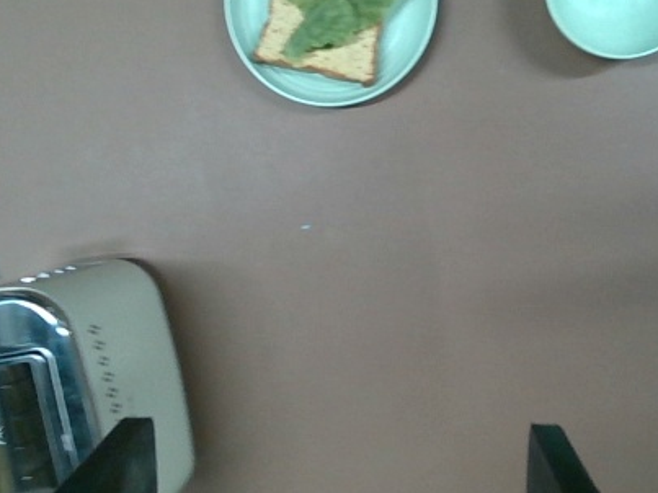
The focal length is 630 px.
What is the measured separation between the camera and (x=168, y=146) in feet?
2.121

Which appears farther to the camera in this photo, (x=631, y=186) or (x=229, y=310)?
(x=229, y=310)

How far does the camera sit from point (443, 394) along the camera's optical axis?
2.072ft

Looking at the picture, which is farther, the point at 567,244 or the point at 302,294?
the point at 302,294

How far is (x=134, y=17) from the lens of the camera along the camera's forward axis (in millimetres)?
637

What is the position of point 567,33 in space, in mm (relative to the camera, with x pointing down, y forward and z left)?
(-188, 532, -210)

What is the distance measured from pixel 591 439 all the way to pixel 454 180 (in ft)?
0.954

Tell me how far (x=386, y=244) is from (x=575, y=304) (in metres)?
0.194

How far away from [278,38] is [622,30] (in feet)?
1.048

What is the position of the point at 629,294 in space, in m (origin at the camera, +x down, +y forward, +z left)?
(0.047, 0.591, -0.291)

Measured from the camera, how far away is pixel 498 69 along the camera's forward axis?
0.587m

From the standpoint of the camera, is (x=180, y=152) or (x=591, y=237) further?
(x=180, y=152)

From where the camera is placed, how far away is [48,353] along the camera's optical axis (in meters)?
0.498

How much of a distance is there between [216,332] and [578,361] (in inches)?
14.32

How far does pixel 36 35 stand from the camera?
25.78 inches

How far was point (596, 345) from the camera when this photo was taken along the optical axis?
0.601 metres

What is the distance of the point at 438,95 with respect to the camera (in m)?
0.599

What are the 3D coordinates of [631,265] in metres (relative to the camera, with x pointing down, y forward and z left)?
(0.018, 0.588, -0.291)

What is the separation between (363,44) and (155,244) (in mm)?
289

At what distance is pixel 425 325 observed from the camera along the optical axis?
62.6 cm

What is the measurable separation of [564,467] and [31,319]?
45.9cm
